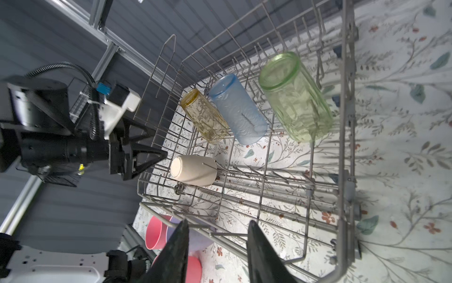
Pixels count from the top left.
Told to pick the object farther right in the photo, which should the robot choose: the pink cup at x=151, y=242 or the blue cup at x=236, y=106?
the blue cup
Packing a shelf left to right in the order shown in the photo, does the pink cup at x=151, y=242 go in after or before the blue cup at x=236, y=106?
before
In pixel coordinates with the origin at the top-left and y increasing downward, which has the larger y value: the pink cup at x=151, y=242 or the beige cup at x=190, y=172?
the pink cup
